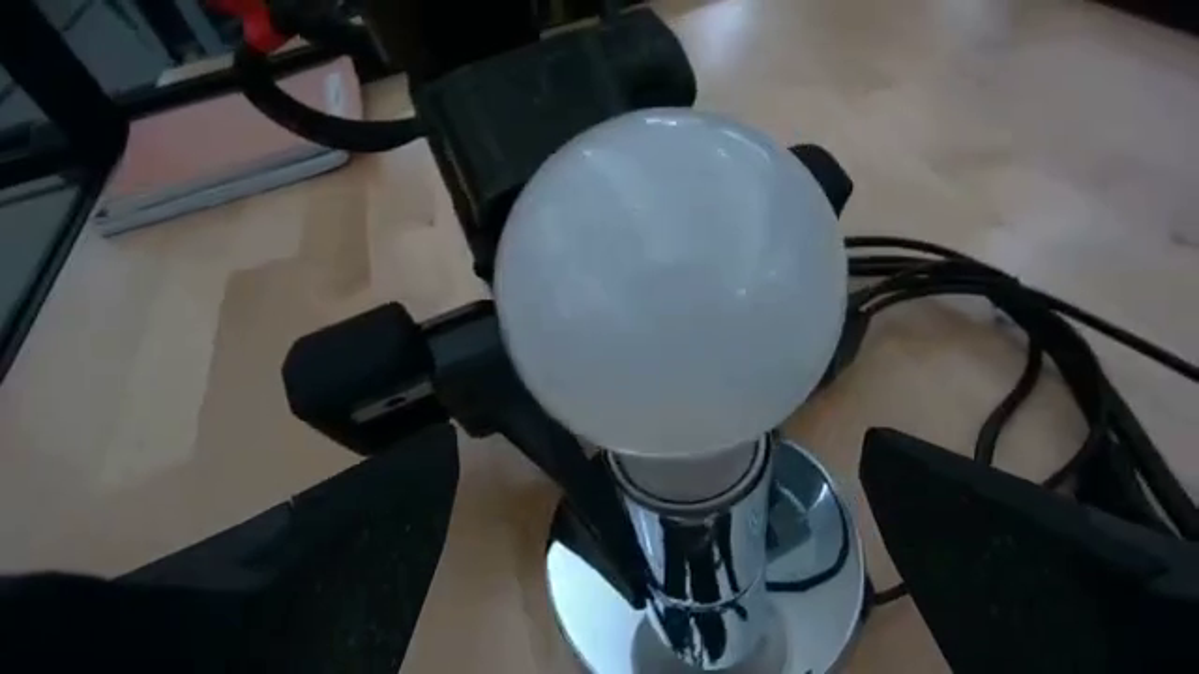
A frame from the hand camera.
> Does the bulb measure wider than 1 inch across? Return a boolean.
true
